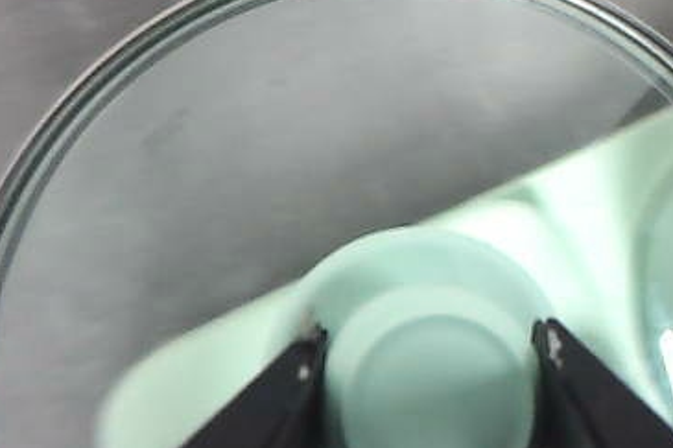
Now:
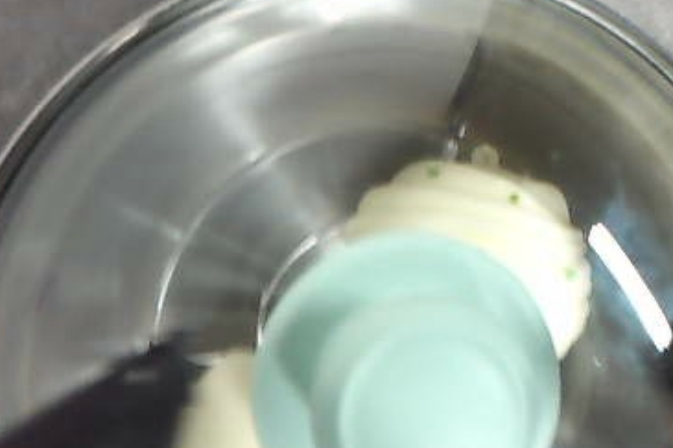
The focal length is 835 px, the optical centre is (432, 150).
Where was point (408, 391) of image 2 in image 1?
out of view
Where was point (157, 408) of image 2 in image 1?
on the gripper
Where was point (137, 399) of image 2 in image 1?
on the gripper
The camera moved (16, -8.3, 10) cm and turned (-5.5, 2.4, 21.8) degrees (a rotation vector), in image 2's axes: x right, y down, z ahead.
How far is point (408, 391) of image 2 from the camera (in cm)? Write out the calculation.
Match in image 1: out of view, so can't triangulate
Depth: about 10.7 cm
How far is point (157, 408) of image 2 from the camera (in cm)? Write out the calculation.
Match in image 1: it moves with the camera, so can't triangulate
Depth: about 10.8 cm
